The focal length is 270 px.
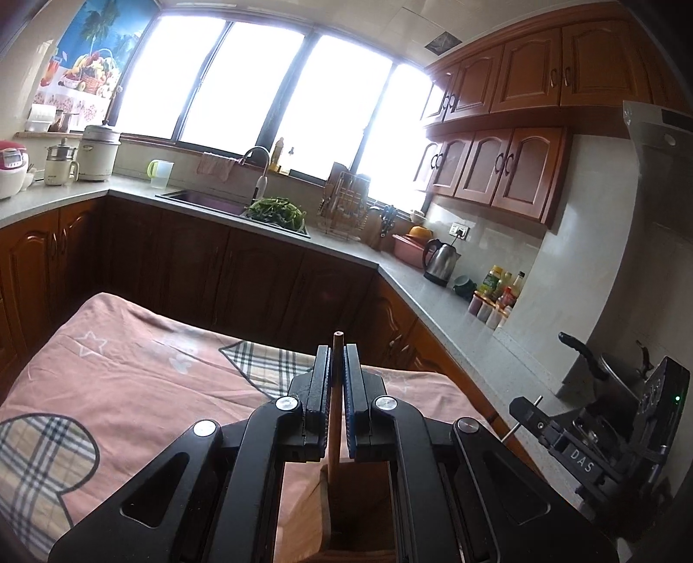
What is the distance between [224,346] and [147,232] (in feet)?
3.208

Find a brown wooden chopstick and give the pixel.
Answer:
[334, 415]

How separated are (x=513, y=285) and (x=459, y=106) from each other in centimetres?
99.0

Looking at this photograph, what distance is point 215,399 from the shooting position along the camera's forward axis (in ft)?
1.046

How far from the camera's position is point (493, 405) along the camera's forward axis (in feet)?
1.567

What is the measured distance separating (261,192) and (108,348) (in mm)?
1332

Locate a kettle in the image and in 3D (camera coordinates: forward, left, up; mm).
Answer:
(441, 262), at (1374, -588, 120)

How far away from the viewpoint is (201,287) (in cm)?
118.8

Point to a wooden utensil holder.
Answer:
(359, 510)

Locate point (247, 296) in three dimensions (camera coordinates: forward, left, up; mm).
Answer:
(1250, 413, -57)

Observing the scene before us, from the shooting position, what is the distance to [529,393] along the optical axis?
1.721 feet

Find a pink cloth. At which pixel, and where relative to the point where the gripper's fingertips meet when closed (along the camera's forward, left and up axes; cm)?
(143, 381), offset (15.0, 26.0, -9.9)

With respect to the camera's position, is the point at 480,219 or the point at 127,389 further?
the point at 480,219

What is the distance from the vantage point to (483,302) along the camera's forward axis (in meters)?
1.020

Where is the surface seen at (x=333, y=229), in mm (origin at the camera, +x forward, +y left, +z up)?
(1591, 2, 330)

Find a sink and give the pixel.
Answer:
(208, 201)

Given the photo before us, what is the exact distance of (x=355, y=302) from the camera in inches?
52.88

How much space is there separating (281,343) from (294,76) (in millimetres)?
1800

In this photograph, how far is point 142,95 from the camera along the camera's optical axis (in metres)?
1.256

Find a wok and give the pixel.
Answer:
[607, 364]

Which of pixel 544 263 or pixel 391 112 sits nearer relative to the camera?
pixel 544 263

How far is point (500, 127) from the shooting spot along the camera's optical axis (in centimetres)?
92.5

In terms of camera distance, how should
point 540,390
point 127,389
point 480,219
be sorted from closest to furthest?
point 127,389 < point 540,390 < point 480,219
